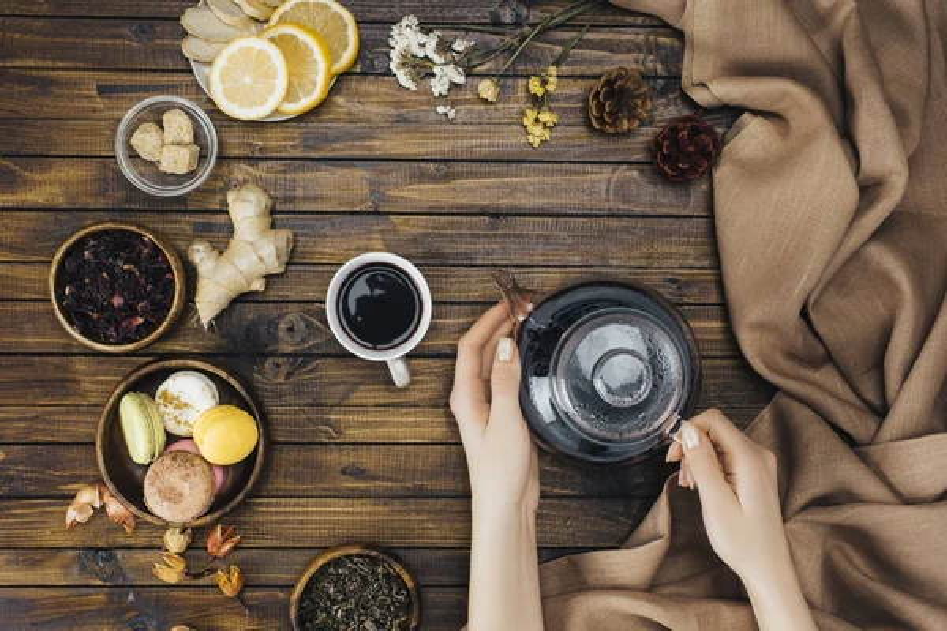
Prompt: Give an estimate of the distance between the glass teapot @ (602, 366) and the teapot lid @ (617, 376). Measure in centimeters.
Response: 1.2

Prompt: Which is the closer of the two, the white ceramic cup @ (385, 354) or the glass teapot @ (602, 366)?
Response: glass teapot

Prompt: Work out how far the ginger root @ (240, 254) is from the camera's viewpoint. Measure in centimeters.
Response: 109.6

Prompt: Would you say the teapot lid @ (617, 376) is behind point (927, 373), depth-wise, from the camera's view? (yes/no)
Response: no

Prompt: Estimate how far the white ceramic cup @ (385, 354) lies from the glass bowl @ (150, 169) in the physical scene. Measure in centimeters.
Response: 25.2

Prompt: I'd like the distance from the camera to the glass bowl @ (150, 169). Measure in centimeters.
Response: 111.6

